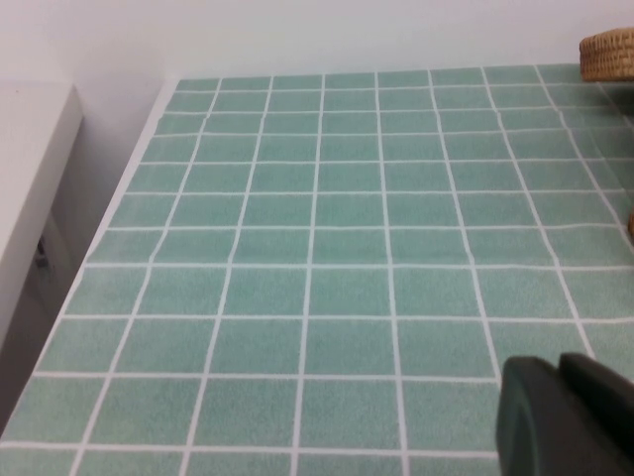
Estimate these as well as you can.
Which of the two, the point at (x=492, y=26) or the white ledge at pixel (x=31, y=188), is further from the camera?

the point at (x=492, y=26)

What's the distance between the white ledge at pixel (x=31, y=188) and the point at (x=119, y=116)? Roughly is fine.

roughly 8 inches

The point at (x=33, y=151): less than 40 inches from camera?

yes

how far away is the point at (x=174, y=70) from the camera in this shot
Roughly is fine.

roughly 25 inches

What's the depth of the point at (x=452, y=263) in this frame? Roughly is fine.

roughly 16 inches

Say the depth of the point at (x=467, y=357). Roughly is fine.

roughly 14 inches

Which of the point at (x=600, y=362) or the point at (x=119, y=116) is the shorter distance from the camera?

the point at (x=600, y=362)

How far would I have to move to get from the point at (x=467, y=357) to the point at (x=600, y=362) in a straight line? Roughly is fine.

roughly 3 inches

